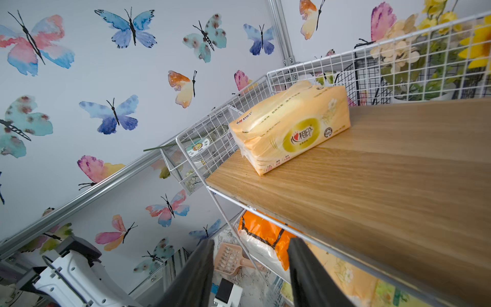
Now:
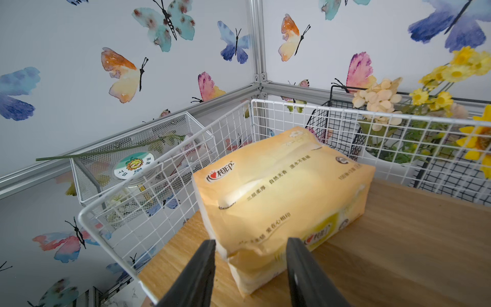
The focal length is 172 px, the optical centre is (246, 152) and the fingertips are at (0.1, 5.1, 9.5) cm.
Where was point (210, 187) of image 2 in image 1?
[238, 126]
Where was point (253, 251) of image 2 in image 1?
[256, 137]
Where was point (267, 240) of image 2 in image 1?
[266, 135]
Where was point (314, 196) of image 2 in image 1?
[296, 110]
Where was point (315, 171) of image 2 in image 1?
[300, 98]
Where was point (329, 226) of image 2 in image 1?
[311, 129]
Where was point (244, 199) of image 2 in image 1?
[256, 125]
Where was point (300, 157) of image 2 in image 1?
[293, 95]
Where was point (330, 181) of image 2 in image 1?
[308, 100]
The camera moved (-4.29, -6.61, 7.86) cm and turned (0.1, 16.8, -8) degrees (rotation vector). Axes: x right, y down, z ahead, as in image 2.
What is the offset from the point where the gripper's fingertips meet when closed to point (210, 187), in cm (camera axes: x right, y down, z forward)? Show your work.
Match in image 1: (238, 126)
Lens distortion: small
With the camera's turn undone = (238, 126) rotated by (-0.1, -16.8, 8) degrees = (189, 120)
Disparity in y = 120 - 187 = -67 px
Pixels from centre = 120 - 152 = -32 px
Depth = (focal length * move down - pixels from centre * move ahead) / disparity = (172 * (-6.61) - (-32) * 7.86) / (-67) = (-1136.92 - (-251.52)) / (-67) = -885.4 / (-67) = 13.2 cm
Right of the camera = (x - centre x) * depth / focal length = (210 - 246) * 13.2 / 172 = -2.8 cm
Down from the camera = (y - centre y) * depth / focal length = (187 - 152) * 13.2 / 172 = 2.7 cm
From the fingertips = (right, down, depth) - fingertips = (-2.8, 2.7, 13.2) - (0.1, 5.1, 9.5) = (-2.9, -2.4, 3.7) cm
If I closed now, would that point be between the fingertips? no
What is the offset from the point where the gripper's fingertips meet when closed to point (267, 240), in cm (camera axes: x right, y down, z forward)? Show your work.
Match in image 1: (266, 135)
Lens distortion: small
With the camera's turn undone = (266, 135) rotated by (-0.1, -16.8, 8) degrees = (218, 135)
Disparity in y = 135 - 240 = -105 px
Pixels from centre = 135 - 152 = -17 px
Depth = (focal length * move down - pixels from centre * move ahead) / disparity = (172 * (-6.61) - (-17) * 7.86) / (-105) = (-1136.92 - (-133.62)) / (-105) = -1003.3 / (-105) = 9.6 cm
Right of the camera: about 1.2 cm
Down from the camera: about 4.6 cm
From the fingertips = (right, down, depth) - fingertips = (1.2, 4.6, 9.6) - (0.1, 5.1, 9.5) = (1.1, -0.5, 0.1) cm
If I closed now, would that point be between the fingertips? yes
